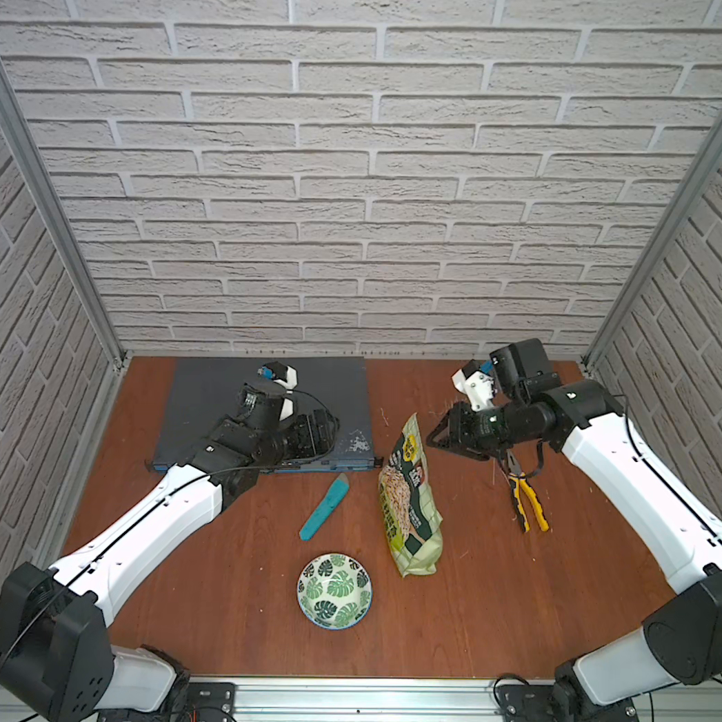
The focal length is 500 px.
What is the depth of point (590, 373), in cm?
126.6
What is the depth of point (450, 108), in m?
0.835
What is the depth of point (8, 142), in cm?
84.6
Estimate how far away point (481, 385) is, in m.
0.746
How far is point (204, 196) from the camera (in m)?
0.954
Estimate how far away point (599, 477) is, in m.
0.530
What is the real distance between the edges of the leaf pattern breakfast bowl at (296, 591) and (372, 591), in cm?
12.8
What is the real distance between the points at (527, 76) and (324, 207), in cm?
39.8
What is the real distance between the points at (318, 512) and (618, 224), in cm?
82.5
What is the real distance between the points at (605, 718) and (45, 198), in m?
1.247
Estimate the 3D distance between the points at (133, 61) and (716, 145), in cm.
97.4
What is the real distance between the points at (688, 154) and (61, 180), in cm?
114.1
